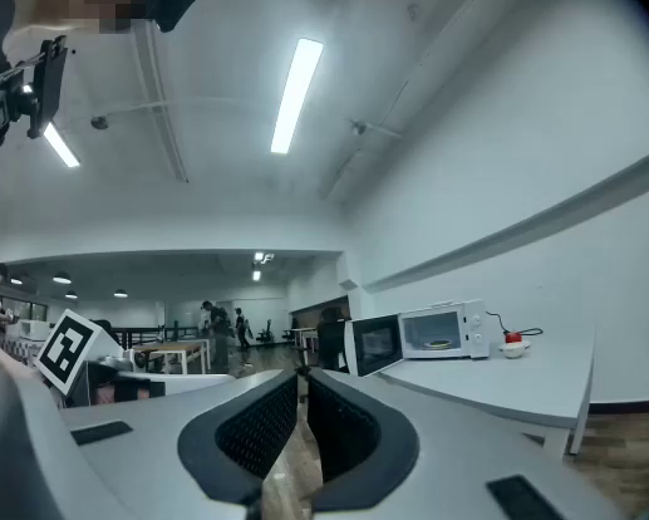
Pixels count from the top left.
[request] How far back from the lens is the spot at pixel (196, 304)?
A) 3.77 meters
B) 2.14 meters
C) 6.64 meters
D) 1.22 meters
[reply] A
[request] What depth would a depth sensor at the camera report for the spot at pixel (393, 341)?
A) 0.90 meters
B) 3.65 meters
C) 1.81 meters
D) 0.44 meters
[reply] A
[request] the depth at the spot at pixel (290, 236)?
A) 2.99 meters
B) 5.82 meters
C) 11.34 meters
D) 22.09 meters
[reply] A
